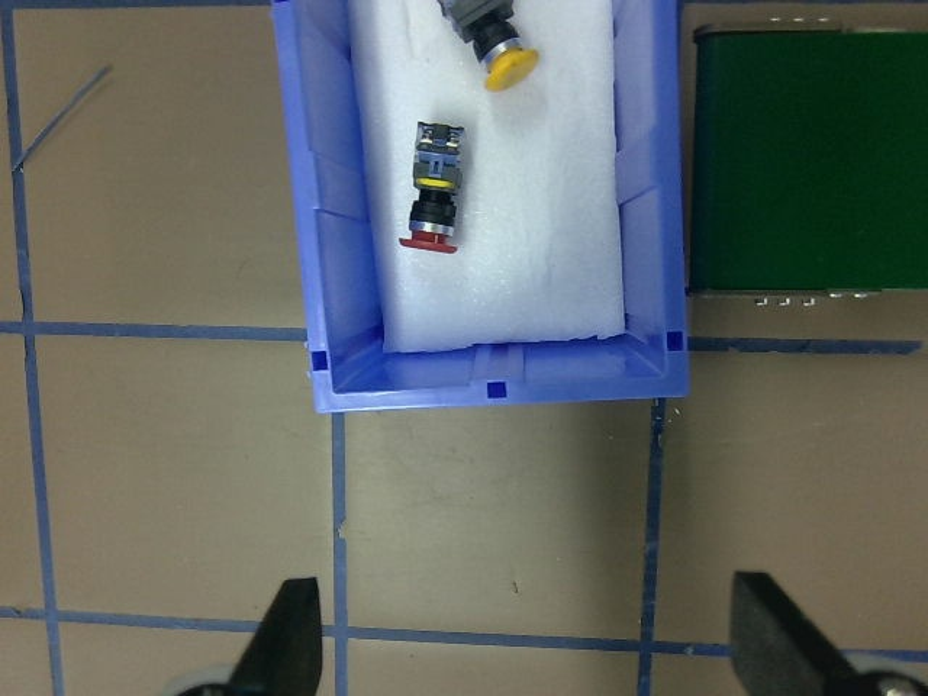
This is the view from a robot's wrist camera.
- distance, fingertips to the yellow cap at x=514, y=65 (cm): 35
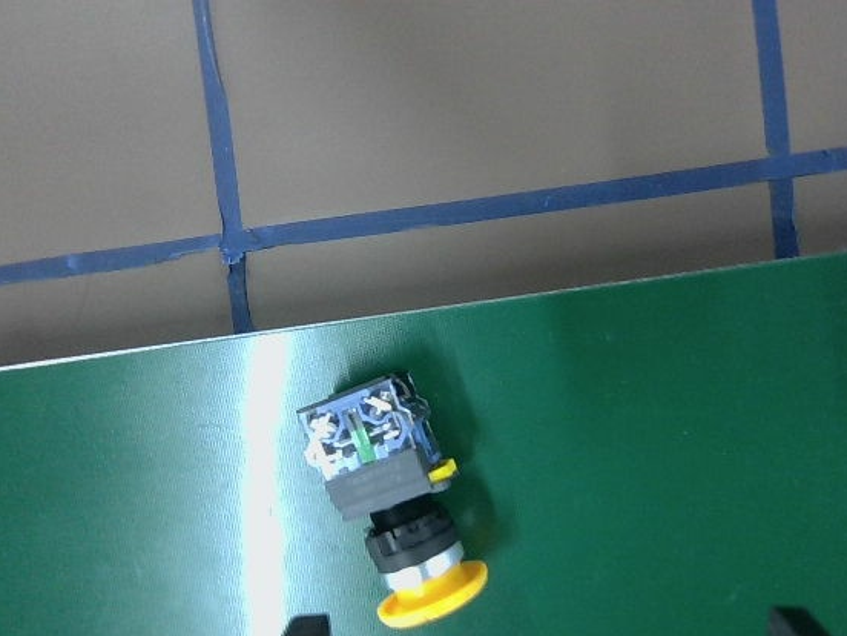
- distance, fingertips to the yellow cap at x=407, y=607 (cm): 9
